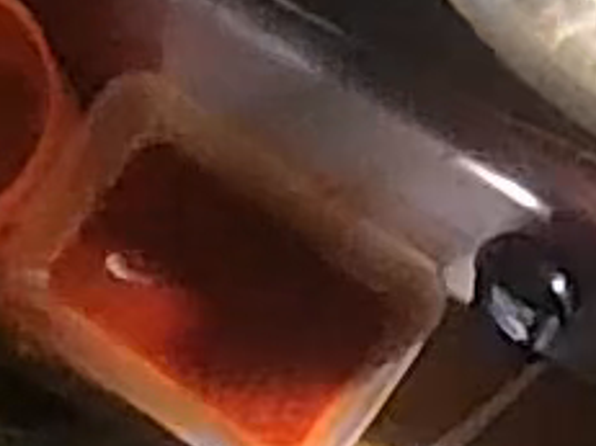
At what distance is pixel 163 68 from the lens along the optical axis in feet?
2.12

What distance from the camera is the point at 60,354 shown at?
67.0cm

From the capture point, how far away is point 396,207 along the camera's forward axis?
63.2cm

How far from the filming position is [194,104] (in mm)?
646

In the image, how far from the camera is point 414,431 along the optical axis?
67.2 centimetres

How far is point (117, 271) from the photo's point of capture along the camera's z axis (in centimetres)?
67.4

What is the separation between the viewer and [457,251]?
2.063 feet

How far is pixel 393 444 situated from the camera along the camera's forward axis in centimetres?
67.1

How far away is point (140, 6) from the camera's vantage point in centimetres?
63.9

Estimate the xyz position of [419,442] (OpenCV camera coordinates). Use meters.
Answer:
(0.054, 0.099, 0.670)

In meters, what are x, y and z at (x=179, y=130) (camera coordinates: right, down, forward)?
(-0.052, -0.041, 0.658)

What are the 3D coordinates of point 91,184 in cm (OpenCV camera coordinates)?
(-9.3, -1.7, 66.7)
